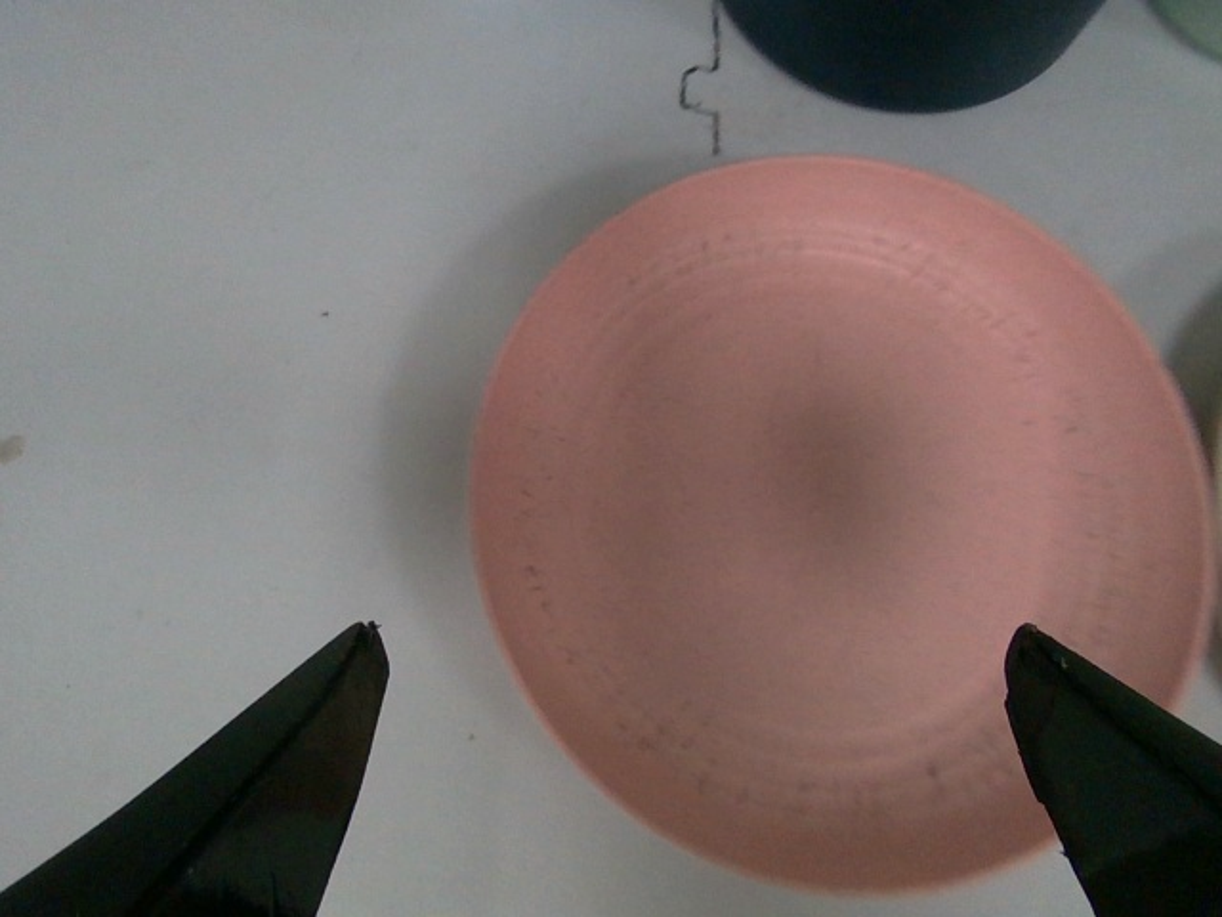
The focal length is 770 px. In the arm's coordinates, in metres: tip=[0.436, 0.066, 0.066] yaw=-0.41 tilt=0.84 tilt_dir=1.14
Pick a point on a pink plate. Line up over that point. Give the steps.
Pink plate: at (825, 428)
Spot straight below the gripper: (617, 680)
Offset right in the picture ≈ 0.072 m
Offset up in the picture ≈ 0.086 m
Picture right, in the arm's axes = (cos(yaw), sin(yaw)) = (cos(-0.41), sin(-0.41)) = (0.917, -0.399)
Picture up, in the arm's axes = (-sin(yaw), cos(yaw)) = (0.399, 0.917)
Move = offset right × picture right + offset up × picture up = 0.072 × (0.917, -0.399) + 0.086 × (0.399, 0.917) = (0.100, 0.050) m
Goal = tip + move = (0.436, 0.066) + (0.100, 0.050) = (0.536, 0.116) m
Length of the move = √(0.100² + 0.050²) = 0.112 m
Lined up to begin with (within 0.02 m)? 0.112 ≥ 0.02, so no
